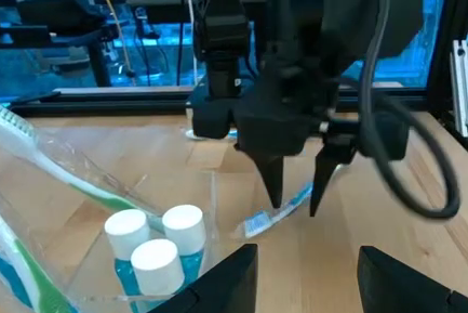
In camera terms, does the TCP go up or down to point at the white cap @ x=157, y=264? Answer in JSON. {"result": "down"}
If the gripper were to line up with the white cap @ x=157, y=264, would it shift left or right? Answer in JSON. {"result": "left"}
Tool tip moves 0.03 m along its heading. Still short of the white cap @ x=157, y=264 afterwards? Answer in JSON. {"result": true}
